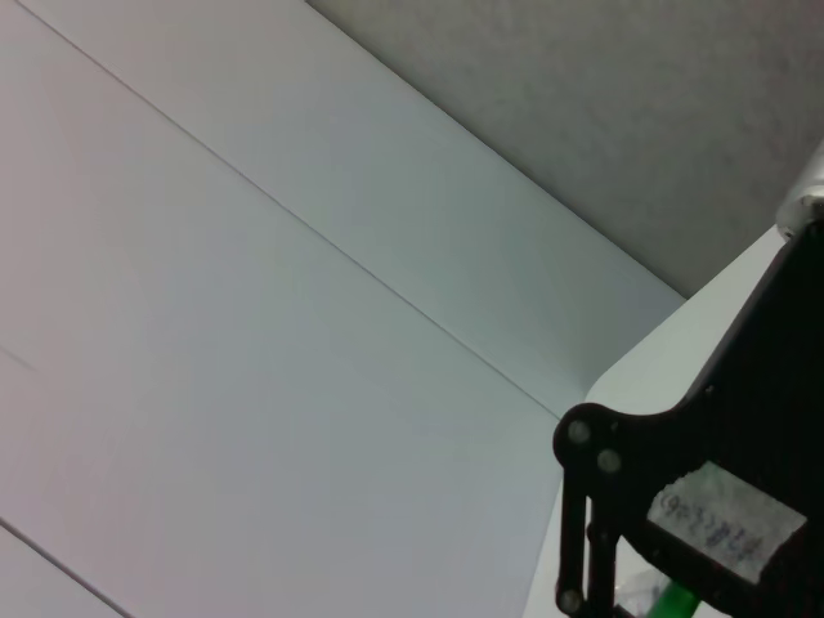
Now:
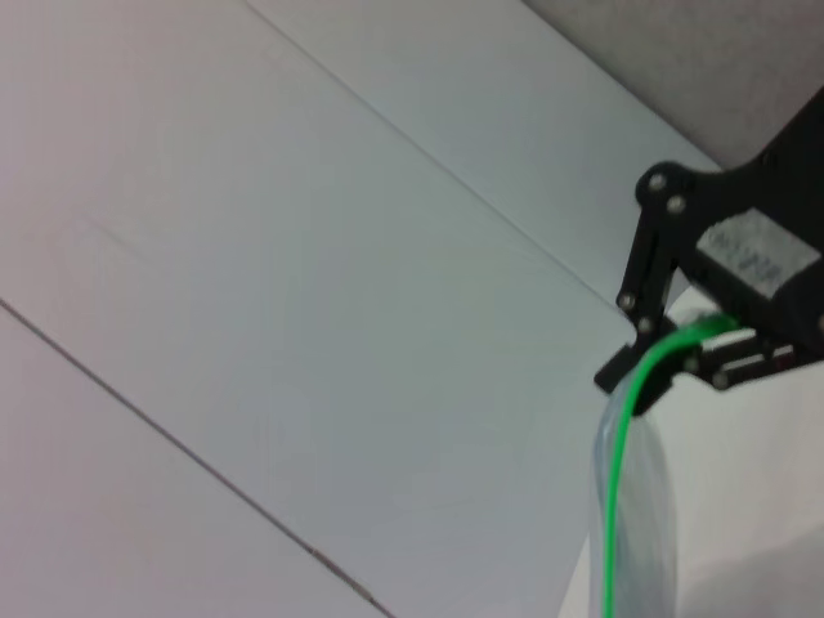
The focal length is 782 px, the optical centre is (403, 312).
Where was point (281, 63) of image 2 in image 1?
[192, 164]
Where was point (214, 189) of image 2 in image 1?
[121, 294]
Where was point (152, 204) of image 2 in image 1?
[54, 313]
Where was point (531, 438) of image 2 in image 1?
[458, 535]
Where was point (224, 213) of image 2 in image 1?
[132, 318]
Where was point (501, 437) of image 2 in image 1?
[428, 536]
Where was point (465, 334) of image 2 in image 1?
[387, 430]
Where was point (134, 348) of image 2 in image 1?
[32, 469]
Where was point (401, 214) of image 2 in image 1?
[318, 310]
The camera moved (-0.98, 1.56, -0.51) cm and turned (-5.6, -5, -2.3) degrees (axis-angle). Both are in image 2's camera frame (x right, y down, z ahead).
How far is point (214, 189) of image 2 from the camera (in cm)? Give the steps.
In image 1: (121, 294)
Lens distortion: small
Corrected for the turn = (121, 294) rotated by (5.6, 5, 2.3) degrees = (197, 209)
Parallax in y = 209 - 189 = 20 px
Pixels from centre = 209 - 312 = -103 px
Depth = (focal length · move down - pixels from centre · move ahead) / parallax = (782 · 1.56 - (-103) · (-0.51)) / 20 = (1219.92 - 52.53) / 20 = 1167.39 / 20 = 58.4 cm
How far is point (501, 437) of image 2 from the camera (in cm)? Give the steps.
In image 1: (428, 536)
Lens distortion: small
Corrected for the turn = (428, 536) rotated by (5.6, 5, 2.3) degrees = (488, 459)
Parallax in y = 459 - 437 = 22 px
Pixels from centre = 459 - 312 = 147 px
Depth = (focal length · move down - pixels from centre · move ahead) / parallax = (782 · 1.56 - 147 · (-0.51)) / 22 = (1219.92 - (-74.97)) / 22 = 1294.89 / 22 = 58.9 cm
